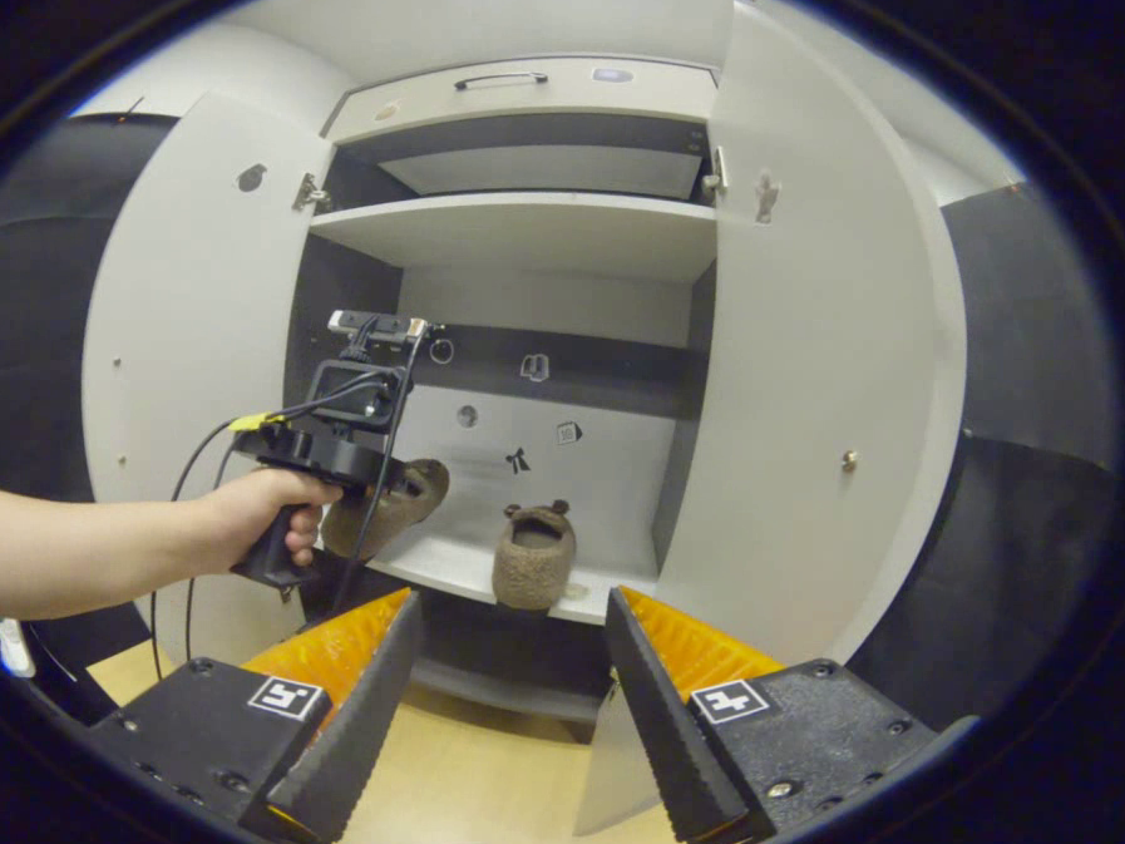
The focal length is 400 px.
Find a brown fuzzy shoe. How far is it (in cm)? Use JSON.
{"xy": [526, 563], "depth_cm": 34.6}
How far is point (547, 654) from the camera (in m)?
0.52
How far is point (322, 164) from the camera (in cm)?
36.0
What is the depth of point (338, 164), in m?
0.39
